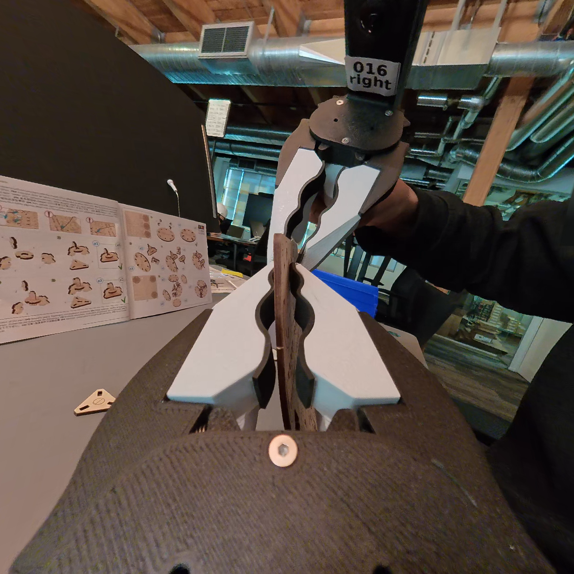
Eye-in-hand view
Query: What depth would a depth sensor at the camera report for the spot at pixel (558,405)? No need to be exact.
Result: 23 cm
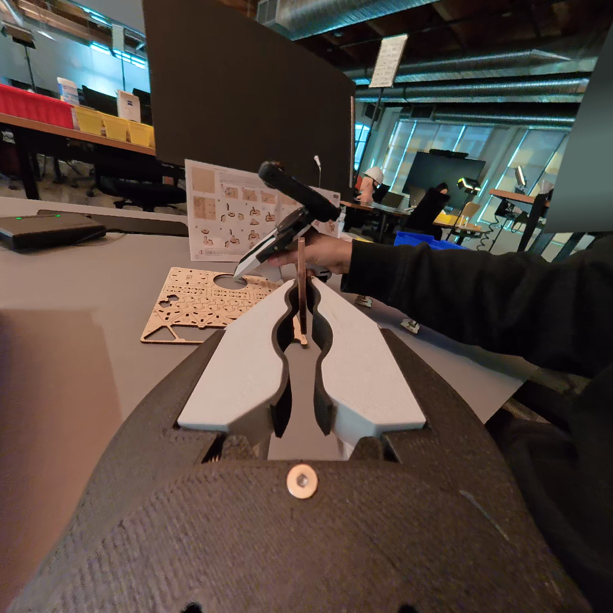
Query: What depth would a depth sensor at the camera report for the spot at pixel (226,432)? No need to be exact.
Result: 6 cm
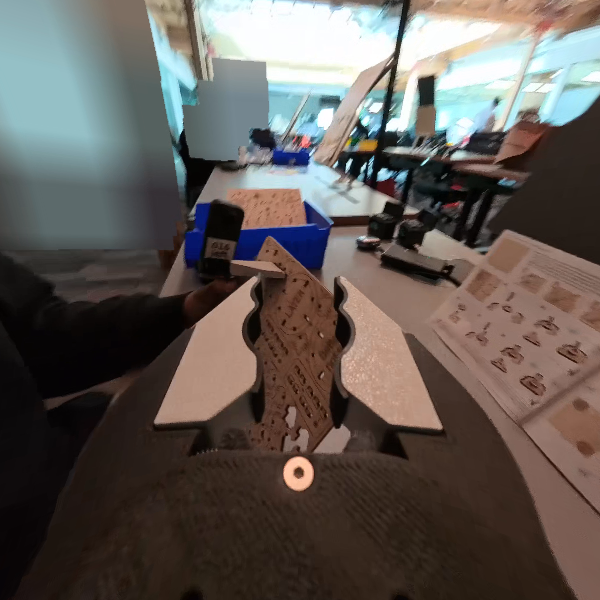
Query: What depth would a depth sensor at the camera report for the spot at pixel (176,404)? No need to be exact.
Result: 7 cm
